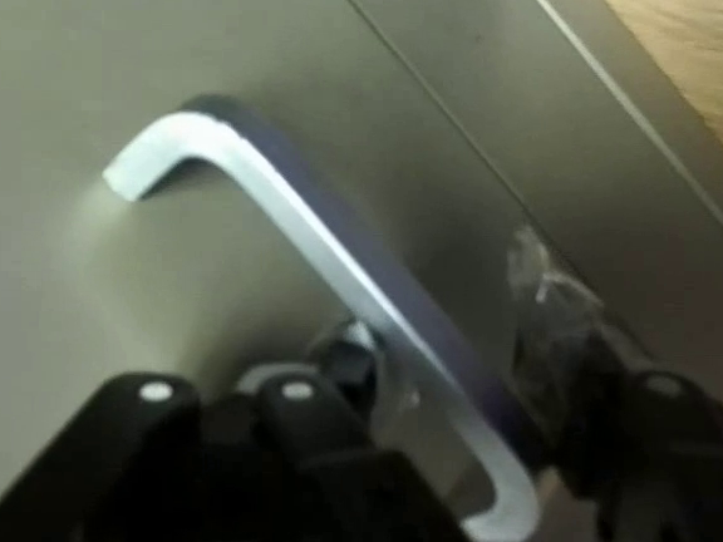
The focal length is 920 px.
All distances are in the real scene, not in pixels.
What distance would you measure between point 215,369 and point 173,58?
0.074 meters

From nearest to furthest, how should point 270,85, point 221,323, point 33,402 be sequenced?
point 33,402
point 221,323
point 270,85

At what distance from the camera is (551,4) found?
327 millimetres

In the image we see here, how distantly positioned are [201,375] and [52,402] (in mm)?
28

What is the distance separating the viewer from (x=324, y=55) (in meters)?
0.237

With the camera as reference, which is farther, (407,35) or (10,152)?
(407,35)

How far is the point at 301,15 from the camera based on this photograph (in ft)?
0.777

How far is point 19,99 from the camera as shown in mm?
171

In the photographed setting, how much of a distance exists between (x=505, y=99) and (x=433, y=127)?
4.0cm

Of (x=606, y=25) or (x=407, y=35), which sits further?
(x=606, y=25)

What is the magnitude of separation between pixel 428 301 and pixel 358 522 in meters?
0.073

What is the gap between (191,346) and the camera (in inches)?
6.74

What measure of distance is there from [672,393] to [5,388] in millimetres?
103

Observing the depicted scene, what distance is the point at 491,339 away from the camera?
0.226 meters

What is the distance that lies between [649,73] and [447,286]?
160 millimetres

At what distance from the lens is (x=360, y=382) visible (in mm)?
156

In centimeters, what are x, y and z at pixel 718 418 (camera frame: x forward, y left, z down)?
(12.5, -4.6, 1.9)

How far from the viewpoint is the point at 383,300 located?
16.2 centimetres

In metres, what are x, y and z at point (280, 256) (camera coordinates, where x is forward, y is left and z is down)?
(0.195, 0.017, -0.003)

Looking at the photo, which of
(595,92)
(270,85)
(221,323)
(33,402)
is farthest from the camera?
(595,92)

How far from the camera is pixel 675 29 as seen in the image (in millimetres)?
338

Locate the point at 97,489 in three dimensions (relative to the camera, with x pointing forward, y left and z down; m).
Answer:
(0.101, 0.030, 0.025)

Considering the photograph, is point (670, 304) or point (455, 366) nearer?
point (455, 366)
